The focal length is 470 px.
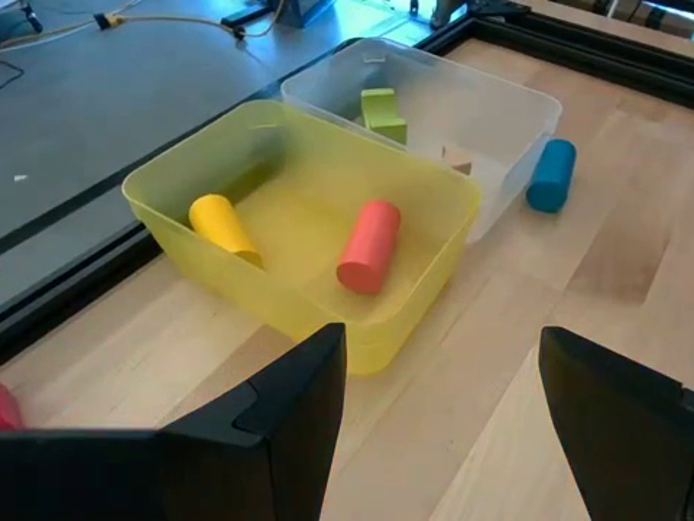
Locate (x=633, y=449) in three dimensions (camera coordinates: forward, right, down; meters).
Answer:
(0.066, 0.043, 0.028)

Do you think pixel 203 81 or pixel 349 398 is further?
pixel 203 81

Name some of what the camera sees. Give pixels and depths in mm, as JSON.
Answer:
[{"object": "yellow cylinder", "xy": [224, 229], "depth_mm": 306}, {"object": "yellow bin", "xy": [169, 196], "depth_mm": 314}]

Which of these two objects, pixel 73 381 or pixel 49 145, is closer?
pixel 73 381

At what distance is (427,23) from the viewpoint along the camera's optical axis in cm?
270.6

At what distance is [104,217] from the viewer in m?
1.65

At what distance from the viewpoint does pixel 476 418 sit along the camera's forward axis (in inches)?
9.77

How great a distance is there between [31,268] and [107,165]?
20.06 inches

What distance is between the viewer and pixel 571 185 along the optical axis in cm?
37.5

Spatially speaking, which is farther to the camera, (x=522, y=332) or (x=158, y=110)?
(x=158, y=110)

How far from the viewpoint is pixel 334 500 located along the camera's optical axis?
8.86 inches

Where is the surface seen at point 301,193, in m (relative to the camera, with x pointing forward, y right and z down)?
(0.370, -0.034, -0.052)

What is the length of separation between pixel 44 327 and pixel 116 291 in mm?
43

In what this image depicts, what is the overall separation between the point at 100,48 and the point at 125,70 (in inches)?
11.46

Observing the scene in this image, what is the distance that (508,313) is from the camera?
11.54 inches

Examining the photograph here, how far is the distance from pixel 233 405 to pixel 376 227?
24.3 centimetres

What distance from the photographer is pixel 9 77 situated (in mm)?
2304

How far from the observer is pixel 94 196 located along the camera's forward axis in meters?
1.72
